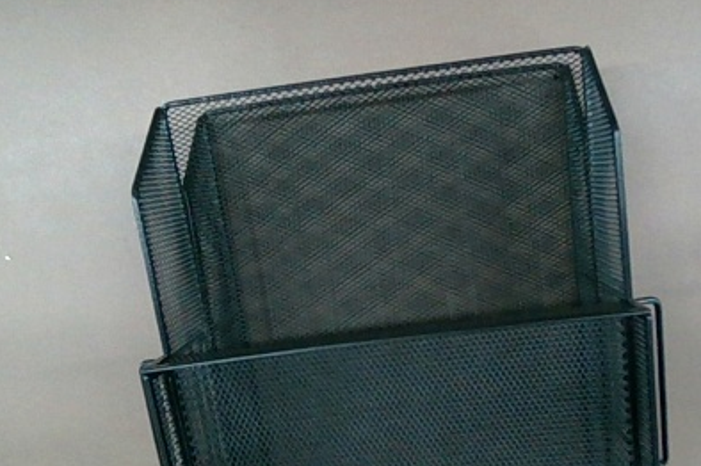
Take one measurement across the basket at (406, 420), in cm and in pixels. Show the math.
Physical size ≈ 26.4 cm
Opposite edges: (151, 428), (663, 358)
Size in the image = √((663 - 151)² + (428 - 358)²) = 517 px
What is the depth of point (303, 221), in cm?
46.6
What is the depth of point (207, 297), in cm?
43.4
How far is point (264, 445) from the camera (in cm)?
48.4
